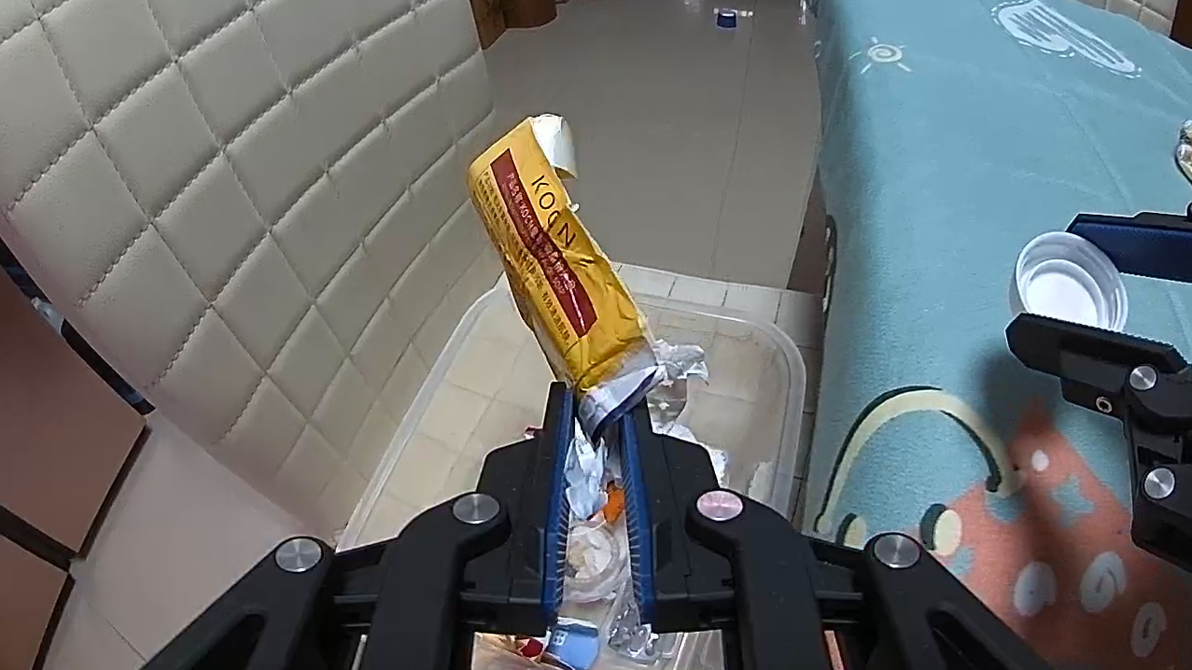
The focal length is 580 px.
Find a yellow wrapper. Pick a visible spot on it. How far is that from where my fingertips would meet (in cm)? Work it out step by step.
Where the fingertips would meet: pixel (594, 402), depth ~ 13.1 cm
Yellow wrapper: pixel (586, 324), depth ~ 12.2 cm
Forward = object depth - fingertip depth = 12.2 - 13.1 = -0.9 cm
Right of the fingertips ~ -0.2 cm
Down from the fingertips ~ -1.9 cm
Total distance = sqrt(forward**2 + right**2 + down**2) = sqrt((-0.9)**2 + (-0.2)**2 + (-1.9)**2) = 2.1 cm
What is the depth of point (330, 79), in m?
0.344
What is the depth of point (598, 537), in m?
0.382
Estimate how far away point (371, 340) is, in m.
0.434
